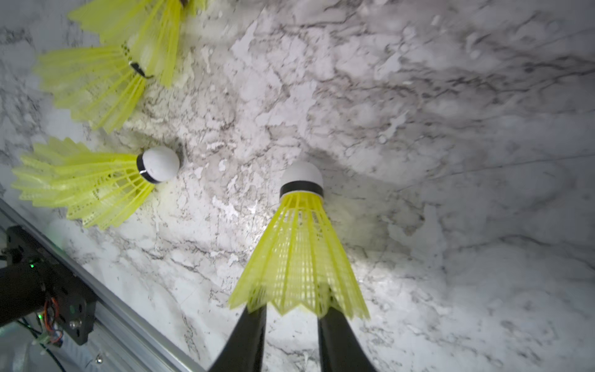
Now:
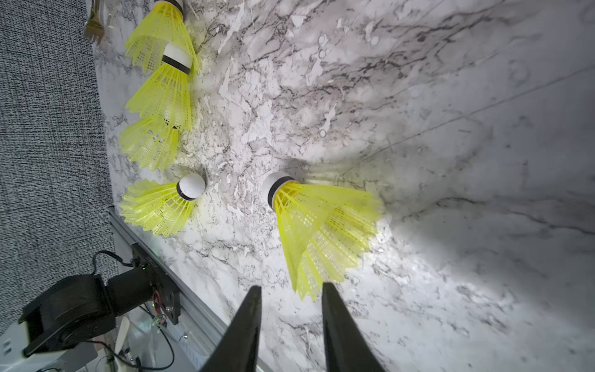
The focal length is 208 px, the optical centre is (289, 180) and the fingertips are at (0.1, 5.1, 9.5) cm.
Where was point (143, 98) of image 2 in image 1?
[108, 16]
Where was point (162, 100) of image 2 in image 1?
[140, 31]
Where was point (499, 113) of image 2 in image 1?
[587, 165]
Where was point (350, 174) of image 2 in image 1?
[408, 192]
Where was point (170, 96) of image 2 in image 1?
[154, 30]
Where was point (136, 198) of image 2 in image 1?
[55, 167]
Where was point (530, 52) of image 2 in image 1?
out of view
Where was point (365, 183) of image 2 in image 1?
[424, 205]
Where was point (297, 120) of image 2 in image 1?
[351, 115]
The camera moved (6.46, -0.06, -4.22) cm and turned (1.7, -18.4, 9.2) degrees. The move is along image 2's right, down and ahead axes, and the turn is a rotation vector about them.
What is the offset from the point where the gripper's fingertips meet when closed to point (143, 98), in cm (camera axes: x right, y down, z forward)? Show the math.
Match in image 1: (108, 16)
Lens distortion: small
Corrected for the turn = (108, 16) rotated by (-1.7, 18.4, -9.2) degrees = (187, 76)
Parallax in x = 187 - 143 = 44 px
Pixels from centre = 187 - 289 = -102 px
Depth = (focal length * move right - pixels from centre * move ahead) / parallax = (208 * 6.46 - (-102) * (-4.22)) / 44 = (1343.68 - 430.44) / 44 = 913.24 / 44 = 20.8 cm
Right of the camera: about -14.6 cm
Down from the camera: about -7.6 cm
From the fingertips = (right, down, depth) - fingertips = (-14.6, -7.6, 20.8) - (0.1, 5.1, 9.5) = (-14.7, -12.7, 11.3) cm
Is that point where the fingertips would close? no
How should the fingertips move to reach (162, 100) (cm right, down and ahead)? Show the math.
Match in image 1: (140, 31)
Lens distortion: small
Corrected for the turn = (140, 31) rotated by (-1.7, 18.4, -9.2) degrees = (209, 79)
Parallax in x = 209 - 162 = 47 px
Pixels from centre = 209 - 289 = -80 px
Depth = (focal length * move right - pixels from centre * move ahead) / parallax = (208 * 6.46 - (-80) * (-4.22)) / 47 = (1343.68 - 337.6) / 47 = 1006.08 / 47 = 21.4 cm
Right of the camera: about -13.1 cm
Down from the camera: about -7.6 cm
From the fingertips = (right, down, depth) - fingertips = (-13.1, -7.6, 21.4) - (0.1, 5.1, 9.5) = (-13.2, -12.7, 11.9) cm
Is that point where the fingertips would close? no
